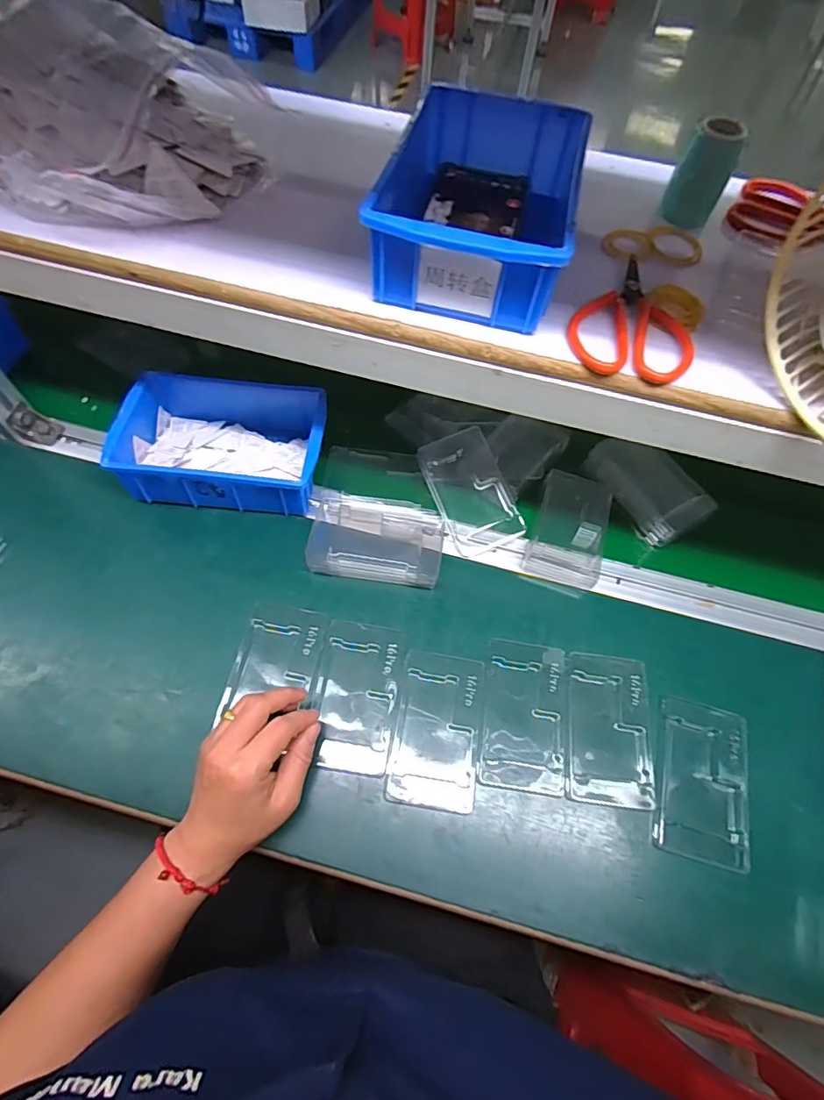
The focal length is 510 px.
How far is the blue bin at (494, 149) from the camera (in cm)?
38.1
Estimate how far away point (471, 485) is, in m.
0.547
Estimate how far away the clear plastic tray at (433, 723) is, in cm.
45.1
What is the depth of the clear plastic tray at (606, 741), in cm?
45.9
